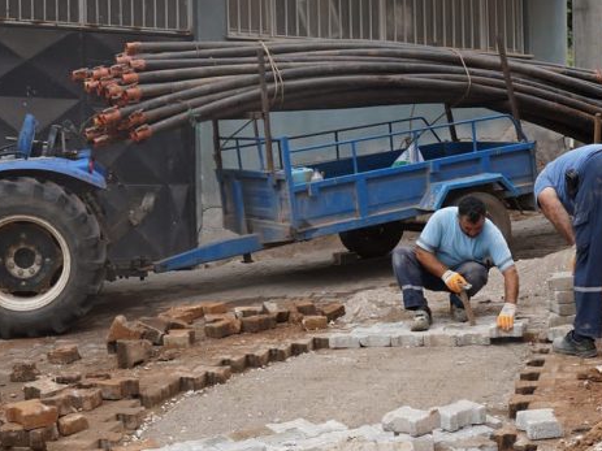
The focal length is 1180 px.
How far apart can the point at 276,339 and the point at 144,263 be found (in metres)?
2.21

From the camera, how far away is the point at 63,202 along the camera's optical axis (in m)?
9.57

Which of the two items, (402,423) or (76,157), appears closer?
(402,423)

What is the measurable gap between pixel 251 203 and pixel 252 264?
6.87ft

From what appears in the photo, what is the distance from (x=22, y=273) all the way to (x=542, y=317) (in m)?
4.17

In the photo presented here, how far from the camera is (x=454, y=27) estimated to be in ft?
52.6

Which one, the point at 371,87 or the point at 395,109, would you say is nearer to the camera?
the point at 371,87

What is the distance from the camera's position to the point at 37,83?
13.0 m

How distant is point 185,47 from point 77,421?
5397 millimetres

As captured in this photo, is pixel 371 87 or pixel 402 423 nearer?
pixel 402 423

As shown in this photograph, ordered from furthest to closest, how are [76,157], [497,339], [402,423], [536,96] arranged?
[536,96], [76,157], [497,339], [402,423]

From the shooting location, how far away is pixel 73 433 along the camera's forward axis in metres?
6.54

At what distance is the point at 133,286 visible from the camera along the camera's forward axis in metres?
12.2

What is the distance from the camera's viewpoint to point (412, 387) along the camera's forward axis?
23.5 feet

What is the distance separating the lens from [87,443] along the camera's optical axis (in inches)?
249

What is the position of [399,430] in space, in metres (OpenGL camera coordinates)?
(0.51, -1.05, -6.01)

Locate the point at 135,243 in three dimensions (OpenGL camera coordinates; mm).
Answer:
(-1497, -166, -10693)

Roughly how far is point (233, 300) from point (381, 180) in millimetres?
1827

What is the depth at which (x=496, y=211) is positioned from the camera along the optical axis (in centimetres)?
1162

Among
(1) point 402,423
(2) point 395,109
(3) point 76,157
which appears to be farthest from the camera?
(2) point 395,109

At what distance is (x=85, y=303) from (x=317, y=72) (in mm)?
3352

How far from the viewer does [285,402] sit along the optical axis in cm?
701

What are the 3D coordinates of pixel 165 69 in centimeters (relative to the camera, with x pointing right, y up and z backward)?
(-123, 141, -1080)
